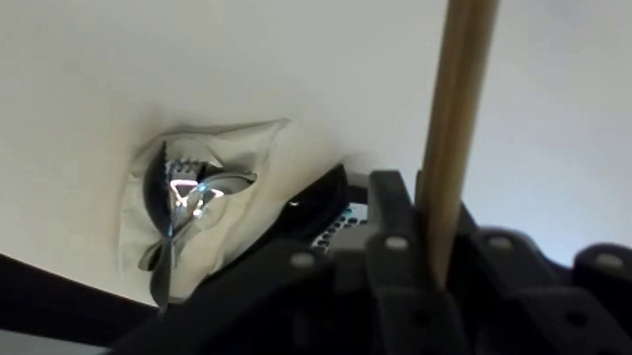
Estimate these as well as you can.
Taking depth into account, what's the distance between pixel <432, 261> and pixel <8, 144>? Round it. Looks like 39 cm.
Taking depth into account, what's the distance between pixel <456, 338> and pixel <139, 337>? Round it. Looks like 5 cm.
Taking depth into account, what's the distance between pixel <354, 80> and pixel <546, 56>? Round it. Looks like 12 cm.
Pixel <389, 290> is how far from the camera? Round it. Somewhere near 11 cm.
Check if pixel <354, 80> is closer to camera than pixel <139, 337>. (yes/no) No
